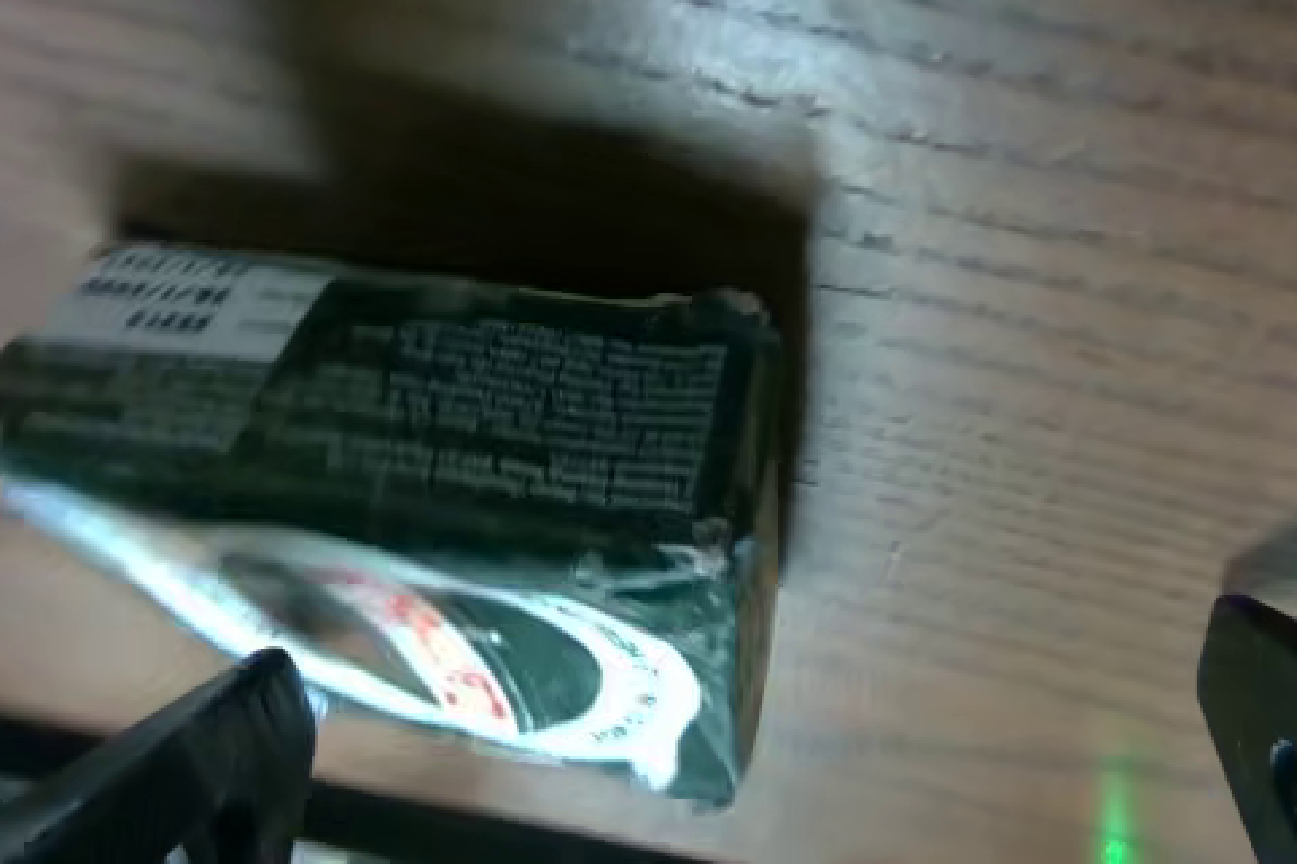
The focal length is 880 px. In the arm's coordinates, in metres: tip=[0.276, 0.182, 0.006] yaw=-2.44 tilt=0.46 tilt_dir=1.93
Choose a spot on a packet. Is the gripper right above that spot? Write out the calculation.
Packet: at (413, 501)
Going straight down, the gripper lands at: (724, 696)
Error right in the picture ~ -0.022 m
Error up in the picture ~ 0.041 m
Picture right, in the arm's axes = (cos(yaw), sin(yaw)) = (cos(-2.44), sin(-2.44)) = (-0.764, -0.645)
Picture up, in the arm's axes = (-sin(yaw), cos(yaw)) = (0.645, -0.764)
Move = error right * picture right + error up * picture up = -0.022 * (-0.764, -0.645) + 0.041 * (0.645, -0.764) = (0.043, -0.017) m
Target = tip + move = (0.276, 0.182) + (0.043, -0.017) = (0.319, 0.165) m
Length of the move = sqrt(0.043**2 + (-0.017)**2) = 0.046 m
Lined up (within 0.02 m)? 0.046 >= 0.02, so no
